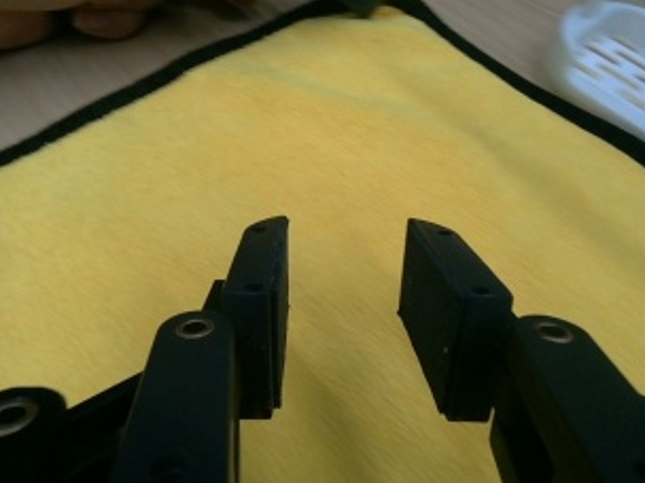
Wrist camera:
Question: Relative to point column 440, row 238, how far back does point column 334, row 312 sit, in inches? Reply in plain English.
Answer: About 2.1 inches further away.

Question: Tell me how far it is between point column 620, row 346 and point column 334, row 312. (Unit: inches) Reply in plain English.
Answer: Around 3.9 inches, point to point.

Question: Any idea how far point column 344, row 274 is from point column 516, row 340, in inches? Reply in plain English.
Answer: It's about 3.6 inches.

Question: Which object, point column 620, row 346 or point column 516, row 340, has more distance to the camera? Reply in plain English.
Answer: Farther: point column 620, row 346

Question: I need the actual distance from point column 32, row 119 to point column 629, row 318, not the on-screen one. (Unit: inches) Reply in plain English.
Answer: It's about 9.4 inches.

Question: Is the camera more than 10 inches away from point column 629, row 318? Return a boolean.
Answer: False

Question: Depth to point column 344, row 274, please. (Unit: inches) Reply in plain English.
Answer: The camera is 6.3 inches from point column 344, row 274.

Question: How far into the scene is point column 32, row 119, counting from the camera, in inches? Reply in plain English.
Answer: I'd say 7.2 inches.

